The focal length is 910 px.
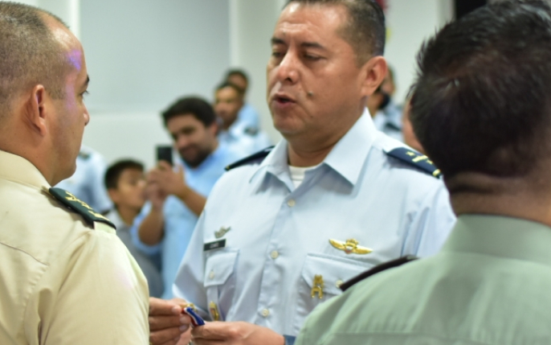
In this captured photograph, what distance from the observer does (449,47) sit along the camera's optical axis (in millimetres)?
1040

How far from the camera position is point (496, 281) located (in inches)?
38.7

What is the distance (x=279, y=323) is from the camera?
6.36 ft

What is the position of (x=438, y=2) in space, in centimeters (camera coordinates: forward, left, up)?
(761, -135, 141)

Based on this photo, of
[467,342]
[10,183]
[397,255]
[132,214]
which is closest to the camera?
[467,342]

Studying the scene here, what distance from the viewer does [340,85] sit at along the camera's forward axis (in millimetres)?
2018

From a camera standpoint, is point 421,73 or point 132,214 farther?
point 132,214

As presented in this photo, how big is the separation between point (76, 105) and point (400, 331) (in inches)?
28.1

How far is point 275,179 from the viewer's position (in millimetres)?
2103

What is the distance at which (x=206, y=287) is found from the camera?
2.08m

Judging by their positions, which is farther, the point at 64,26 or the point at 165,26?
the point at 165,26

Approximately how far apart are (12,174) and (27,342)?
0.27 m

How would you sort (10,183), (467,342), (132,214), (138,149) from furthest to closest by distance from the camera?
1. (138,149)
2. (132,214)
3. (10,183)
4. (467,342)

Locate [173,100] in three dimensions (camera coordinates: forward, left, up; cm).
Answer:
(800, 90, 64)

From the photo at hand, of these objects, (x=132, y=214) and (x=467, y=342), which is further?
(x=132, y=214)

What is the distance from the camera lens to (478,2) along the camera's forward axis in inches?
358

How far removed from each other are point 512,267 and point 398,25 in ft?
23.3

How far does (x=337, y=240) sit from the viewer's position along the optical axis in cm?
192

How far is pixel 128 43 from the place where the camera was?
7714 mm

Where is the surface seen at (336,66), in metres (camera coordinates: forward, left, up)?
(2.02, -0.13, 0.23)

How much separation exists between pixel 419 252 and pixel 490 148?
2.94 feet

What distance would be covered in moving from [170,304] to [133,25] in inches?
247

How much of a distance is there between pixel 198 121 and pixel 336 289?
3.09 meters
